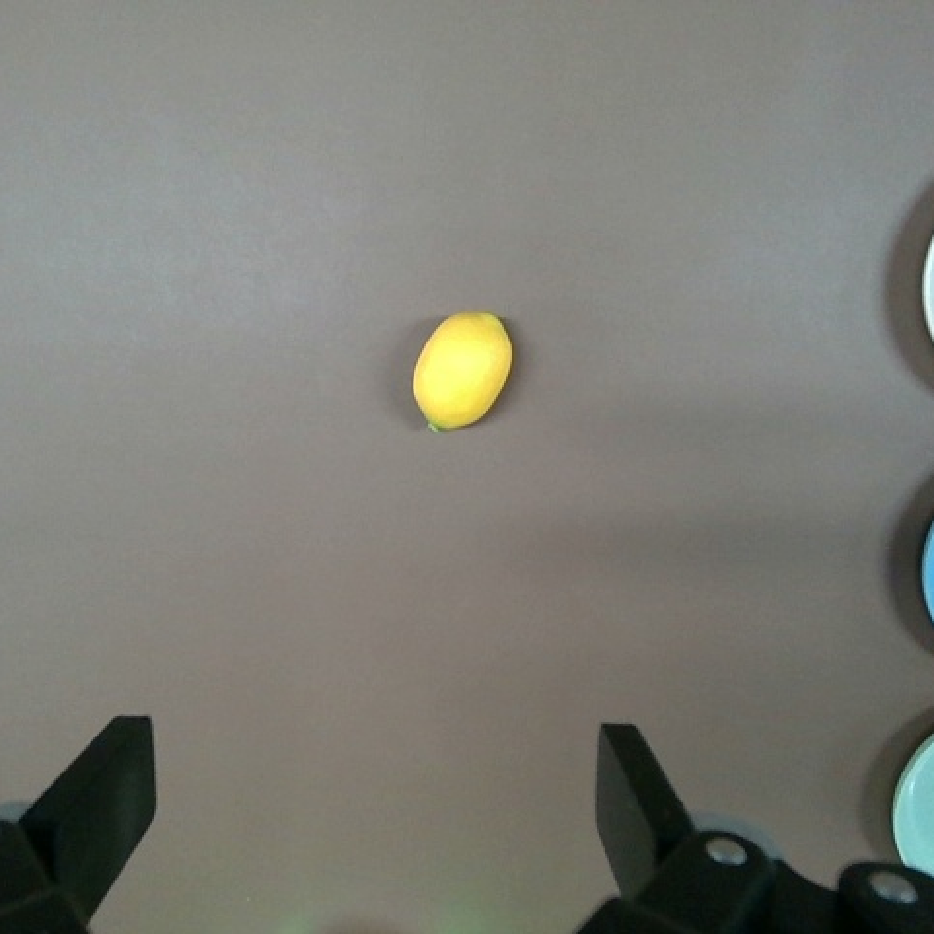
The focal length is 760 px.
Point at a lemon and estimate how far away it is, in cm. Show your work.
Pixel: (467, 355)
Edges: (432, 428), (489, 313)
Apparent span = √((489 − 432)² + (428 − 313)²) = 128 px
Physical span ≈ 9.1 cm
Distance from the camera = focal length × physical span ÷ apparent span = 760 × 9.1 ÷ 128 = 54.0 cm
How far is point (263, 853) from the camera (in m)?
0.669
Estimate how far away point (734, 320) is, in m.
0.560
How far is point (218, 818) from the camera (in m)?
0.664
